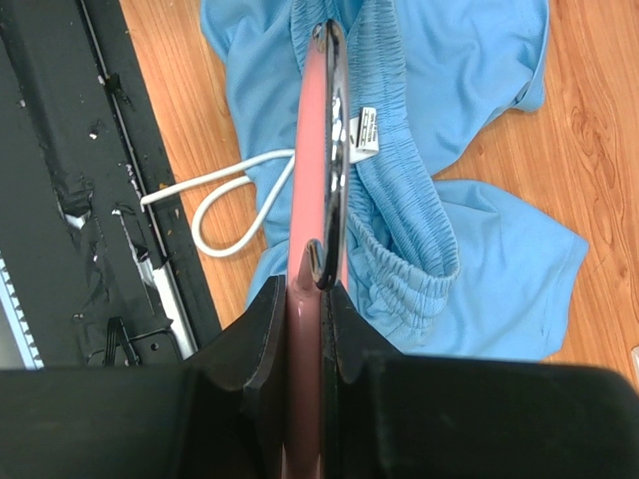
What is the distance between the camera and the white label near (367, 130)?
Approx. 31.2 cm.
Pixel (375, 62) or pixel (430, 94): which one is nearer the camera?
Pixel (375, 62).
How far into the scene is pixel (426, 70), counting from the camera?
Approx. 36.9 cm.
